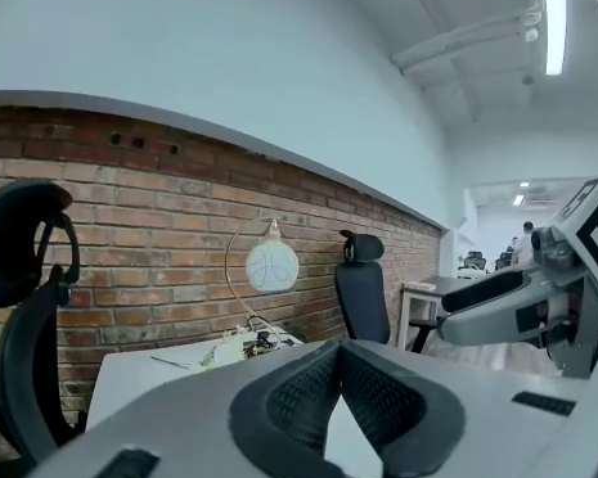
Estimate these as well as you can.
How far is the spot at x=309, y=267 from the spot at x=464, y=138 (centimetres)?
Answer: 306.9 cm
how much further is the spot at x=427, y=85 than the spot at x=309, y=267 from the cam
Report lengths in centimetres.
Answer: 72.4 cm
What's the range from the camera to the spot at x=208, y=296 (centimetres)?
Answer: 64.2 cm
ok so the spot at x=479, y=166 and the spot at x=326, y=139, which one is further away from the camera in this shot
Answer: The spot at x=479, y=166
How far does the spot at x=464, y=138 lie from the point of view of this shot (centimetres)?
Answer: 202.7 cm
